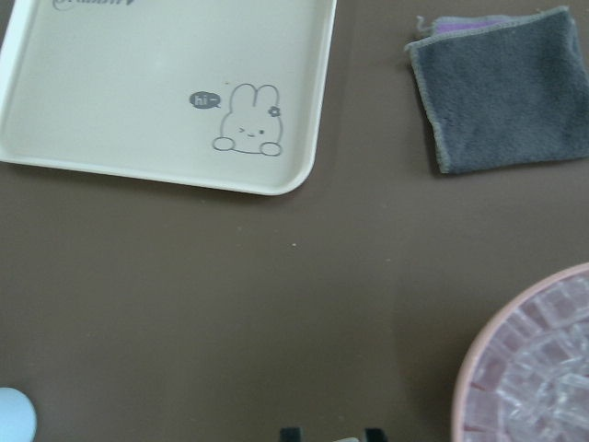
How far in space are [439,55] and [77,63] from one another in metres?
0.338

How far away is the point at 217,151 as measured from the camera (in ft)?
1.216

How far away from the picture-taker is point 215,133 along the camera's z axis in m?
0.375

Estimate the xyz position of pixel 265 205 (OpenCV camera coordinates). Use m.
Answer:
(-0.025, -0.012, 0.355)

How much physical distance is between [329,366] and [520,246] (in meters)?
0.169

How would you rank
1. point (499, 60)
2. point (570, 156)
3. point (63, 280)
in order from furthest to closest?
point (63, 280)
point (499, 60)
point (570, 156)

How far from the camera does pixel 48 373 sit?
0.354m

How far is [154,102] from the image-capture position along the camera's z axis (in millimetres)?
391

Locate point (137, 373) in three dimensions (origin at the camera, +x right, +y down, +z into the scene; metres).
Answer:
(-0.127, 0.124, 0.342)

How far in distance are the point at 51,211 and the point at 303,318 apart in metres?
0.249

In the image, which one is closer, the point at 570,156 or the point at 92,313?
the point at 570,156

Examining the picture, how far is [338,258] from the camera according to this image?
13.25 inches

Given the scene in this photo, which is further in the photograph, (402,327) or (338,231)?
(338,231)

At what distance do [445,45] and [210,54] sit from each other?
0.681 ft

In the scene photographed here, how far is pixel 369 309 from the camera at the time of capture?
325 mm

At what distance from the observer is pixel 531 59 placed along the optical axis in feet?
1.119

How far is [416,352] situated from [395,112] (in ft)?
0.626

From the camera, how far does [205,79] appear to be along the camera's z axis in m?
0.388

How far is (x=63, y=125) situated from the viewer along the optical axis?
402 mm

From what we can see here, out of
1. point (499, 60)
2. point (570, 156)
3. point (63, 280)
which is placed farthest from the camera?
point (63, 280)

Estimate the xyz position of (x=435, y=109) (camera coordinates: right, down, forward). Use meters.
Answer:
(0.115, -0.091, 0.348)

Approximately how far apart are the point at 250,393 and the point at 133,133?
24.8 centimetres
